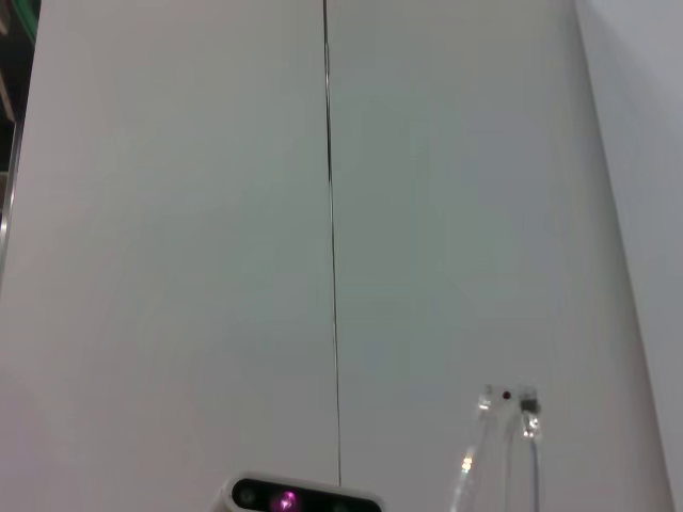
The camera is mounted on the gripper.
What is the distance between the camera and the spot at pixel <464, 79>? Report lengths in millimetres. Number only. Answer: 948
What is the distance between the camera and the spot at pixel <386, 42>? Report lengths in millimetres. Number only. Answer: 963
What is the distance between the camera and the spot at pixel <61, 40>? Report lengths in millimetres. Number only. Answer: 960
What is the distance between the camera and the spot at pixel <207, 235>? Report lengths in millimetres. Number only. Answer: 873
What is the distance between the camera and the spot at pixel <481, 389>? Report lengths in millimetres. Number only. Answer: 821
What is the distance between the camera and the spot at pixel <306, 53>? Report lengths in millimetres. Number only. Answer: 955
